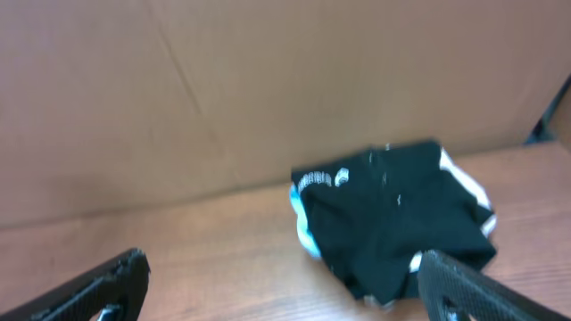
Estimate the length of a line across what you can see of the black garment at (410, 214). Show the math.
True size ≈ 22.6 cm
Edges: (319, 246), (470, 194)
Size in pixels = √((470 - 319)² + (246 - 194)²) = 160 px
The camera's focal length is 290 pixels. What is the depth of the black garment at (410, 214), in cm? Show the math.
Distance = focal length · true size / size in pixels = 290 · 22.6 / 160 = 41.0 cm
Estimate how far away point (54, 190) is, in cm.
63.8
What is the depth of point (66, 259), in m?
0.648
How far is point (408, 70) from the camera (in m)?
0.479
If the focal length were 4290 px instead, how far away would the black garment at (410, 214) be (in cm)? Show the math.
Distance = focal length · true size / size in pixels = 4290 · 22.6 / 160 = 606.0 cm
